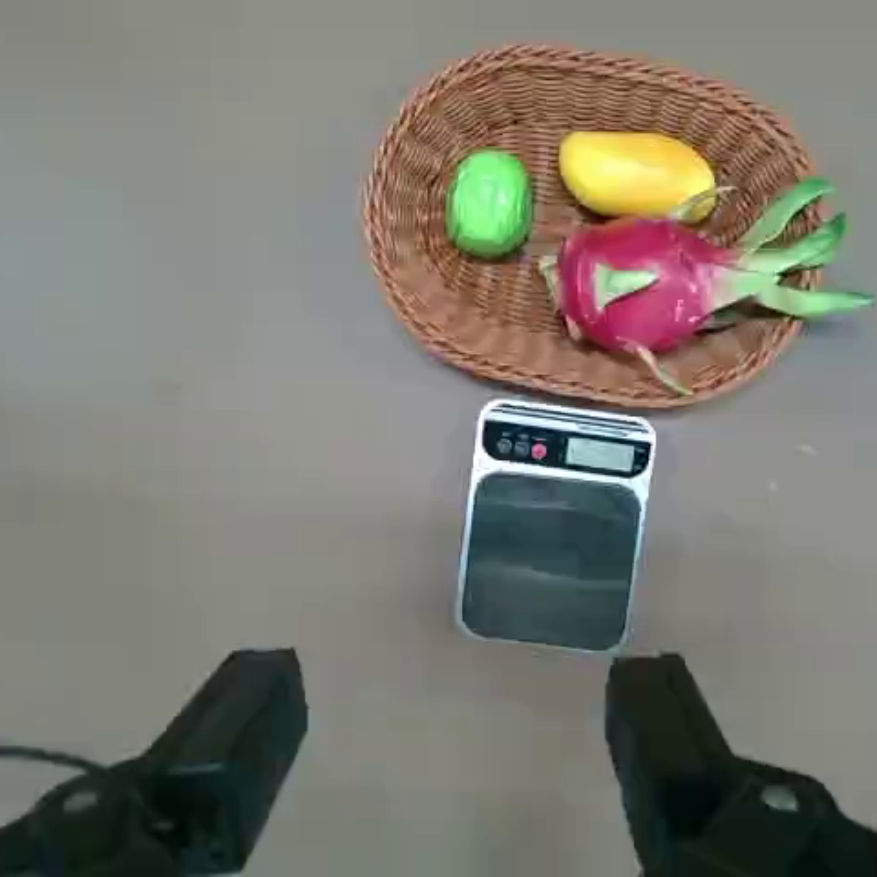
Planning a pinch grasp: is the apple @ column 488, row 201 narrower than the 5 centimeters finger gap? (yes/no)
no
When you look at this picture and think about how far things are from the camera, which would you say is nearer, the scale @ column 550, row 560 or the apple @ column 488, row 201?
apple
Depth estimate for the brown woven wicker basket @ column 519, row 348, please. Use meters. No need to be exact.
0.57
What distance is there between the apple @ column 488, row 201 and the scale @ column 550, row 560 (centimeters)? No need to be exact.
29
